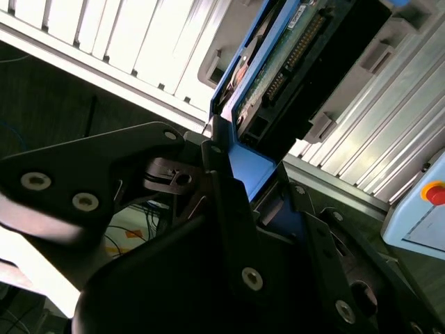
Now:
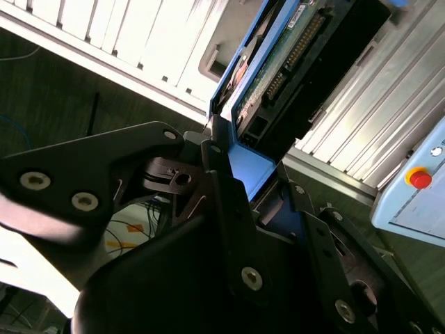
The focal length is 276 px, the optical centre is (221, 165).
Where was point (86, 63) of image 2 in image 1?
[75, 70]
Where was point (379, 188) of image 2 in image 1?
[391, 202]
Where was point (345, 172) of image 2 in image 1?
[355, 185]
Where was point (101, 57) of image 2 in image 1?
[91, 63]
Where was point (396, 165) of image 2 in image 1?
[410, 179]
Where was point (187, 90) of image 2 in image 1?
[185, 98]
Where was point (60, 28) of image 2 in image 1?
[46, 31]
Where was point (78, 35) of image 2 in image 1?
[65, 40]
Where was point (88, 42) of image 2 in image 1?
[77, 47]
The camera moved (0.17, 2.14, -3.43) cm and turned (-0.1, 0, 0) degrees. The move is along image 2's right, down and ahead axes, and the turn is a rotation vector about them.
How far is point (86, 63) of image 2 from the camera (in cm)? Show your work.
Match in image 1: (75, 70)
Lens distortion: small
Without the rotation = (75, 70) rotated by (0.1, 0, 0) degrees = (75, 69)
Parallax in x = 75 - 86 = -11 px
Pixels from centre = 75 - 221 = -146 px
Depth = (focal length * move right - pixels from centre * move ahead) / parallax = (276 * 0.17 - (-146) * (-3.43)) / (-11) = (46.92 - 500.78) / (-11) = -453.86 / (-11) = 41.3 cm
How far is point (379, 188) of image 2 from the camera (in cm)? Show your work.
Match in image 1: (391, 202)
Lens distortion: small
Without the rotation = (391, 202) rotated by (0.1, 0, 0) degrees = (391, 202)
Parallax in y = 202 - 188 = 14 px
Pixels from centre = 202 - 165 = 37 px
Depth = (focal length * move down - pixels from centre * move ahead) / parallax = (276 * 2.14 - 37 * (-3.43)) / 14 = (590.64 - (-126.91)) / 14 = 717.55 / 14 = 51.3 cm
